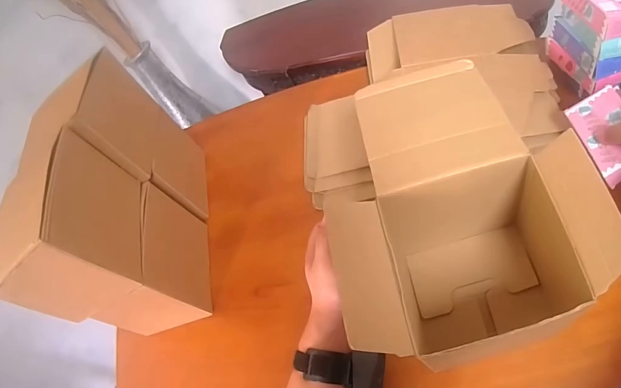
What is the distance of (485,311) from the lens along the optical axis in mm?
377

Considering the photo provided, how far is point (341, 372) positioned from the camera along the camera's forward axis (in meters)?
0.363

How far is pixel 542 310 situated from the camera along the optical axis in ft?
1.151

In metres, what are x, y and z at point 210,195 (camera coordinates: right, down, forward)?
(-0.174, -0.002, 0.642)

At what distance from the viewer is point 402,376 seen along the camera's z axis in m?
0.379

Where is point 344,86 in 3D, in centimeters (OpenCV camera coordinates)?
(5.3, -19.5, 66.7)

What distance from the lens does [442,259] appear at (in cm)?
43.6

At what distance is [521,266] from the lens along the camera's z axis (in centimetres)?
38.8

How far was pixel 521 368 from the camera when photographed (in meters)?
0.334

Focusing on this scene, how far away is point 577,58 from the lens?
0.415 metres

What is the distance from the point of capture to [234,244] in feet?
1.868

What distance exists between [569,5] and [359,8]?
51.9cm

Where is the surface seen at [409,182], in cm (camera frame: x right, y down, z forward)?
(9.0, -1.1, 33.9)

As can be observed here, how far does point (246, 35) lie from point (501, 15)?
1.908 ft
